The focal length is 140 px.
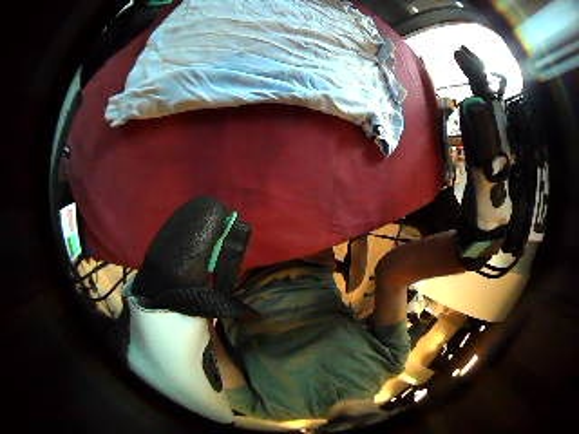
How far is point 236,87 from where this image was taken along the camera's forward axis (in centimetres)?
14.3

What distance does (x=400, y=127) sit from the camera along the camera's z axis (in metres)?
0.27

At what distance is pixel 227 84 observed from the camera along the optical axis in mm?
136
